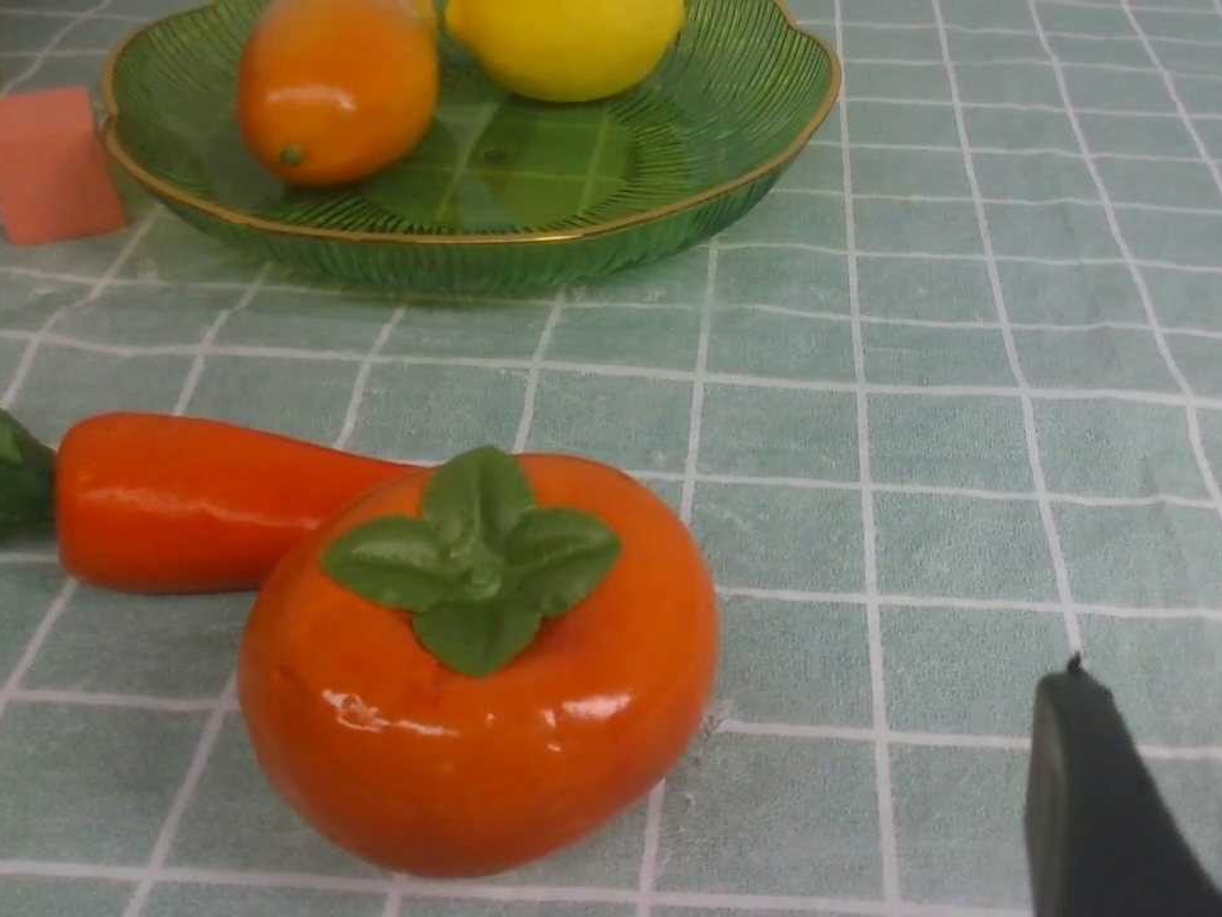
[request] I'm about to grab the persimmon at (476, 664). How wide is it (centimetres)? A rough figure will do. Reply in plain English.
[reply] The real-world width of the persimmon at (476, 664) is close to 9 cm.
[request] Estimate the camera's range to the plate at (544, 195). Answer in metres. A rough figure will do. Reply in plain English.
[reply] Relative to the camera, the plate at (544, 195) sits at a depth of 0.42 m.
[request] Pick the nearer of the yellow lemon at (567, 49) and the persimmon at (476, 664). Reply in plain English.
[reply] Between the yellow lemon at (567, 49) and the persimmon at (476, 664), the lens is nearest to the persimmon.
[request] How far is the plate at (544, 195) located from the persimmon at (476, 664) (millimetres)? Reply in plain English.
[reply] The plate at (544, 195) and the persimmon at (476, 664) sit about 260 mm from each other.
